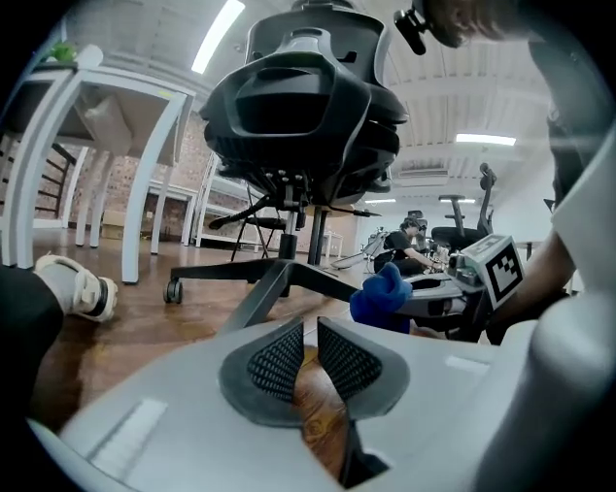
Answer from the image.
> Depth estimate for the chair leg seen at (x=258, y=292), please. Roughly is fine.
233 mm.
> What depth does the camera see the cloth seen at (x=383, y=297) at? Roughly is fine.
154 mm.
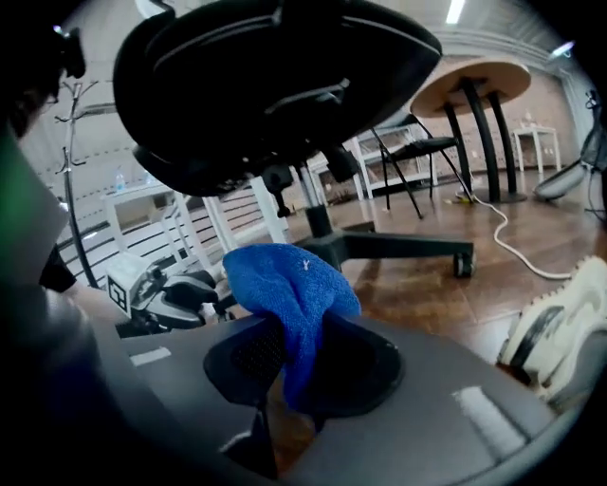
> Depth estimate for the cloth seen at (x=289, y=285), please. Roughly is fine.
97 mm.
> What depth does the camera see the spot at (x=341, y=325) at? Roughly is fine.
76 mm.
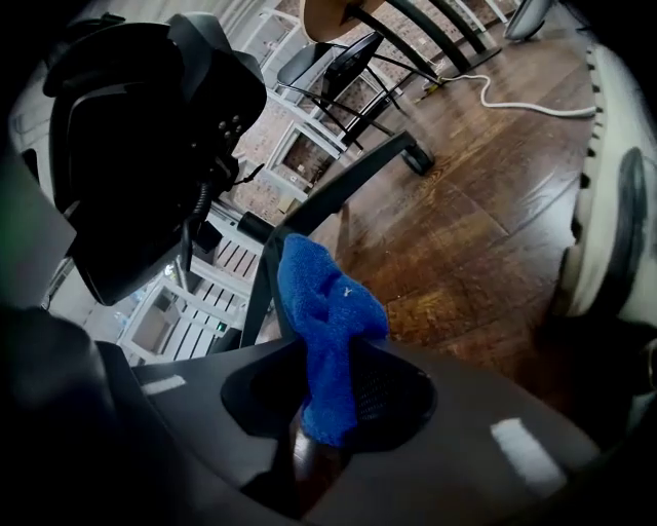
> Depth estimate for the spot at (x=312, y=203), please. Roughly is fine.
276 mm.
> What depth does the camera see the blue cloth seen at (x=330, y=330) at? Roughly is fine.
91 mm.
